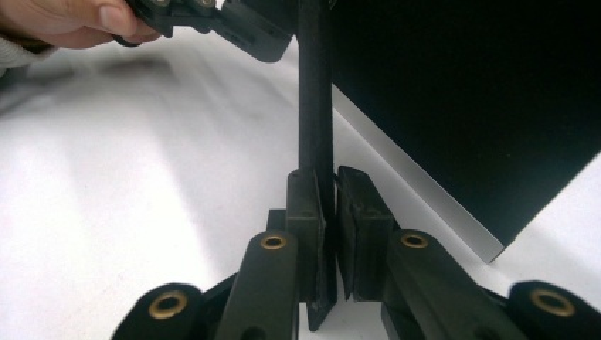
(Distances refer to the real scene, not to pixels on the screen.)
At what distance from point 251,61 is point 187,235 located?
0.152m

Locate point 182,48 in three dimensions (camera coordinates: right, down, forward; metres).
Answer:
(-0.103, -0.105, 0.267)

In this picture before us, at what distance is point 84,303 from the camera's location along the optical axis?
143 millimetres

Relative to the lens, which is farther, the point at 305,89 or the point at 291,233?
the point at 305,89

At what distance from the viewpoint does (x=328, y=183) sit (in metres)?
0.097

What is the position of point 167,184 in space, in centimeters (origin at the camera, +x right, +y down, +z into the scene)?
(-7.8, 0.9, 18.1)

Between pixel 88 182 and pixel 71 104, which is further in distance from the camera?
pixel 71 104

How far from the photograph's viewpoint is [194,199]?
0.173 m

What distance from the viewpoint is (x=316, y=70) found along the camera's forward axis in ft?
0.314

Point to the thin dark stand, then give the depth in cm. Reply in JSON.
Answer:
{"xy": [315, 106], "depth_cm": 9.6}

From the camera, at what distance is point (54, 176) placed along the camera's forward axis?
0.192 metres

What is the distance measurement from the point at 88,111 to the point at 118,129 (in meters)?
0.037

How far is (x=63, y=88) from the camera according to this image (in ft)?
0.807

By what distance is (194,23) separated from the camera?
169 millimetres

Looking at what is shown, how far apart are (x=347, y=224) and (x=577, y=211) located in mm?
140

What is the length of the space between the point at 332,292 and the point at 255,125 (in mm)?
138

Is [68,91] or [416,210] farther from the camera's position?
[68,91]

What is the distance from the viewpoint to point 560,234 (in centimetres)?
14.4
